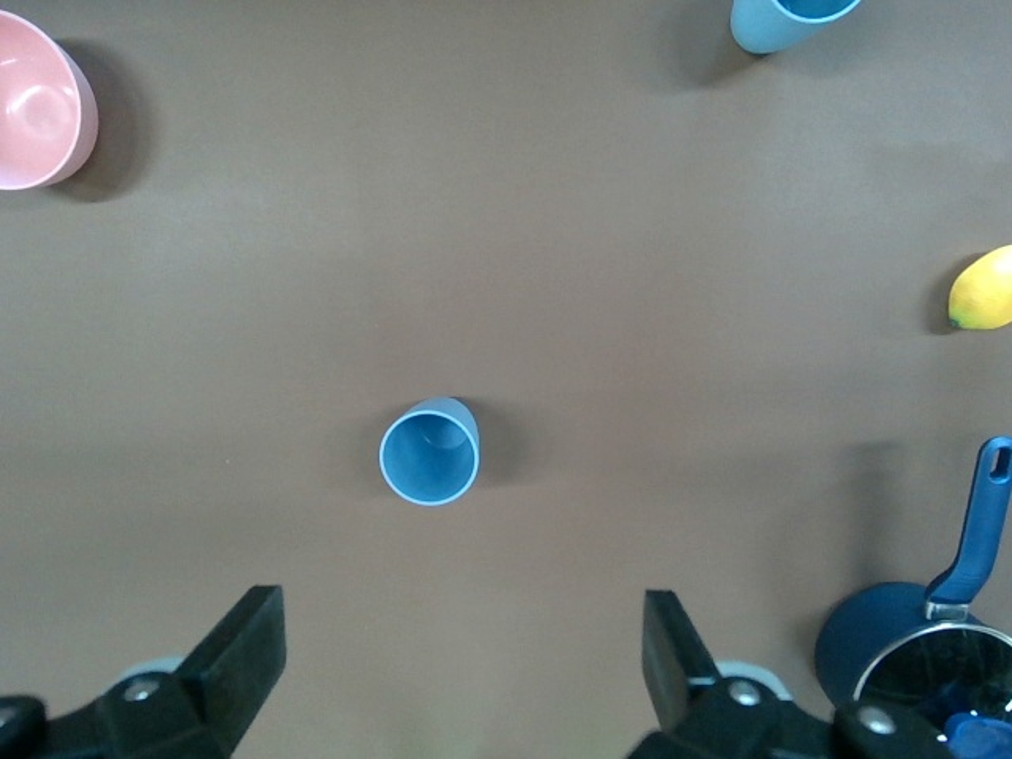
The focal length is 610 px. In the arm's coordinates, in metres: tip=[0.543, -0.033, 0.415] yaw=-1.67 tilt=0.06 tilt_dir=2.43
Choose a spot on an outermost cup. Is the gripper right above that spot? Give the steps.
Outermost cup: pixel (430, 451)
Where the gripper would land: (508, 372)
Offset right in the picture ≈ -0.075 m
Offset up in the picture ≈ -0.073 m
Picture right, in the arm's axes = (cos(yaw), sin(yaw)) = (cos(-1.67), sin(-1.67)) = (-0.099, -0.995)
Picture up, in the arm's axes = (-sin(yaw), cos(yaw)) = (0.995, -0.099)
Move = offset right × picture right + offset up × picture up = -0.075 × (-0.099, -0.995) + (-0.073) × (0.995, -0.099) = (-0.065, 0.082) m
Target = tip + move = (0.543, -0.033) + (-0.065, 0.082) = (0.478, 0.049) m
Distance to move = √((-0.065)² + 0.082²) = 0.105 m
Lined up (within 0.02 m)? 0.105 ≥ 0.02, so no
